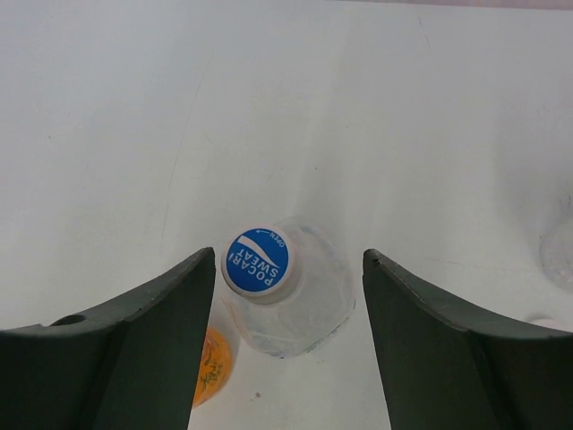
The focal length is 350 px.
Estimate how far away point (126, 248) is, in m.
0.357
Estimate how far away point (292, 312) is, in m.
0.166
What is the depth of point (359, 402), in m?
0.283
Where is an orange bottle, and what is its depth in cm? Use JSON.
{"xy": [216, 357], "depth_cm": 26.5}
